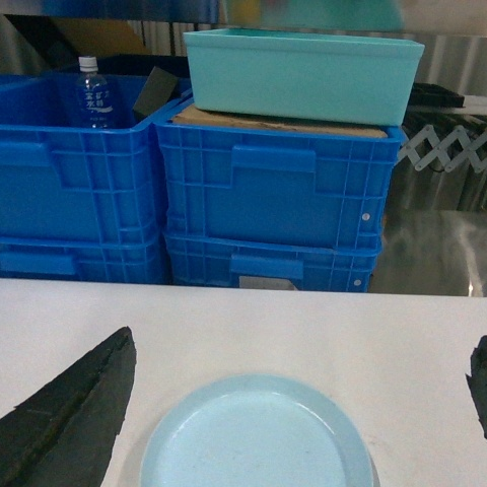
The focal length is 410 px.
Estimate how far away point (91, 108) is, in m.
0.77
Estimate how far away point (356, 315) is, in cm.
52.8
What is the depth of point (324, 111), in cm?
56.0
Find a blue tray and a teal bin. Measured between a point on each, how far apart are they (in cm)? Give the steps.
Blue tray: at (258, 437), depth: about 36.6 cm
Teal bin: at (300, 70), depth: about 53.6 cm
Gap across the image: about 41.1 cm
Depth gap = 53.6 - 36.6 = 17.0 cm
Total distance = sqrt(gap across the image^2 + depth gap^2) = sqrt(41.1^2 + 17.0^2) = 44.5 cm
